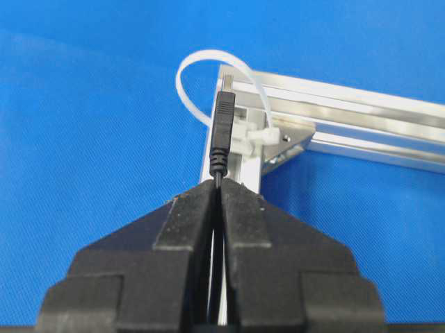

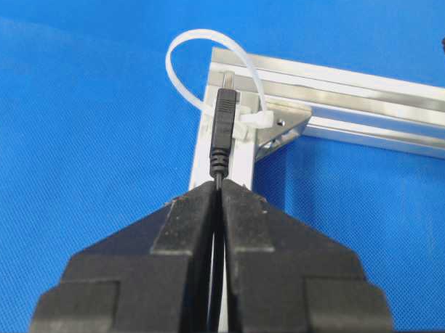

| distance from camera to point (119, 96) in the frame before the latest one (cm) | 25.0 |
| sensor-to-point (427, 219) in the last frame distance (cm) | 23.1 |
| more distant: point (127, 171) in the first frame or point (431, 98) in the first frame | point (431, 98) in the first frame |
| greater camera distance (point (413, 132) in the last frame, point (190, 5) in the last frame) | point (190, 5) in the last frame |
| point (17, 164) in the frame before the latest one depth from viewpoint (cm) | 22.6 |
